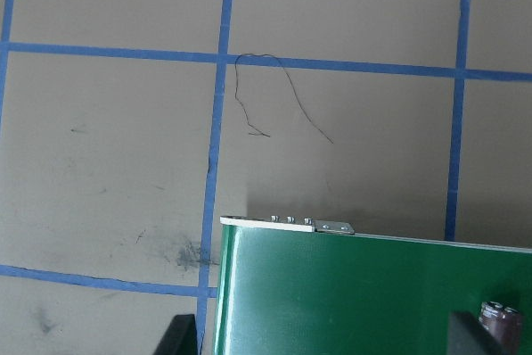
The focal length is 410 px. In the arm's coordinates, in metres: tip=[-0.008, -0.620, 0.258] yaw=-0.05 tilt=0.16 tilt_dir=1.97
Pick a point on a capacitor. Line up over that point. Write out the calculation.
Capacitor: pixel (503, 320)
Spot straight below the gripper: (317, 251)
Gap right in the picture: about 0.146 m
Gap up in the picture: about -0.052 m
Picture right, in the arm's axes = (cos(yaw), sin(yaw)) = (cos(-0.05), sin(-0.05)) = (0.999, -0.050)
Picture up, in the arm's axes = (-sin(yaw), cos(yaw)) = (0.050, 0.999)
Move = gap right * picture right + gap up * picture up = 0.146 * (0.999, -0.050) + (-0.052) * (0.050, 0.999) = (0.143, -0.059) m
New position = tip + move = (-0.008, -0.620) + (0.143, -0.059) = (0.135, -0.679) m
Distance to move = sqrt(0.143^2 + (-0.059)^2) = 0.155 m
Lined up to begin with (within 0.02 m)? 0.155 >= 0.02, so no
